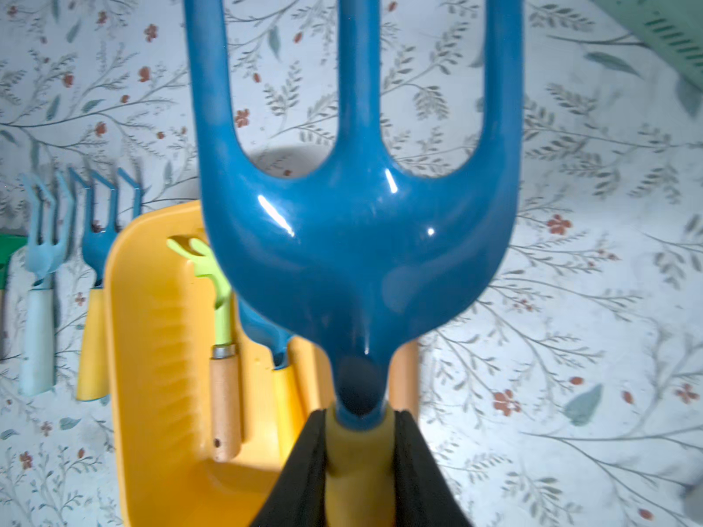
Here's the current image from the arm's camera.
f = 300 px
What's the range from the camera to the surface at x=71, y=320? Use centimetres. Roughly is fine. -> about 34 cm
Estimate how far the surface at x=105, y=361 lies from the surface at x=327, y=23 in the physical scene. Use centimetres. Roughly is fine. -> about 38 cm
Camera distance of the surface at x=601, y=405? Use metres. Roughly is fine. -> about 0.20 m
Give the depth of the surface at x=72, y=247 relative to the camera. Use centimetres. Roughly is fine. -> about 34 cm
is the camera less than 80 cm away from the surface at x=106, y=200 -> yes
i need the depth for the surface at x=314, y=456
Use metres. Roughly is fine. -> about 0.07 m
